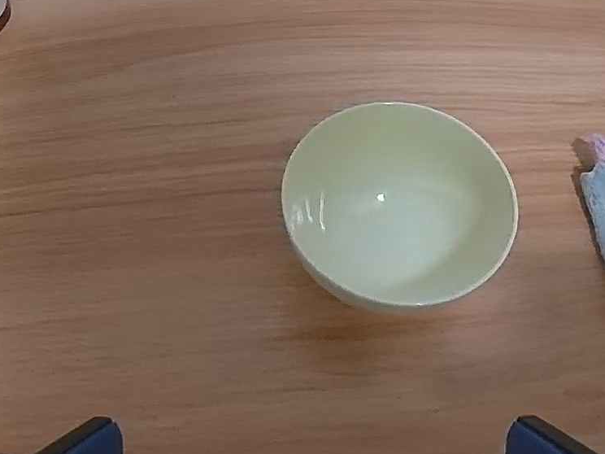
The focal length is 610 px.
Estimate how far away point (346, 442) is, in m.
0.307
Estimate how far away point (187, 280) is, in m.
0.343
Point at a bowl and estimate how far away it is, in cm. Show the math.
Location: (398, 203)
Edges: (288, 231), (511, 178)
Apparent size = sqrt((511 - 288)**2 + (231 - 178)**2) = 229 px
Real size ~ 11.8 cm
Distance = focal length * real size / apparent size = 610 * 11.8 / 229 = 31.4 cm
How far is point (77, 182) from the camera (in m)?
0.368
